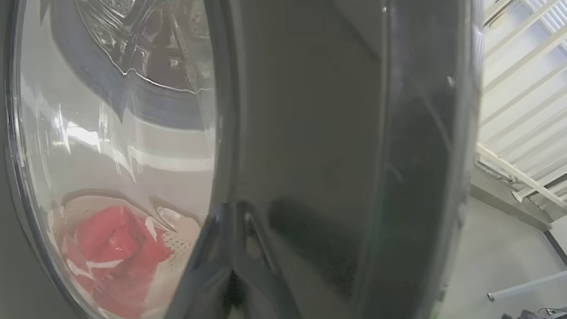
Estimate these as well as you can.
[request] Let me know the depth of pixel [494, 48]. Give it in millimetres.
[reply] 1658 millimetres
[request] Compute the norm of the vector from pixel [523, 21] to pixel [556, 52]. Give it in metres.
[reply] 0.266 metres
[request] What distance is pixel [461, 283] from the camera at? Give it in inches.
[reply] 56.6 inches
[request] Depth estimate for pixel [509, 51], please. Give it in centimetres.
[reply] 167.7 centimetres
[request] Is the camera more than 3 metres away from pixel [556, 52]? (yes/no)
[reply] No
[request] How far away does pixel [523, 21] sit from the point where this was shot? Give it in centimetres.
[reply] 157.1 centimetres
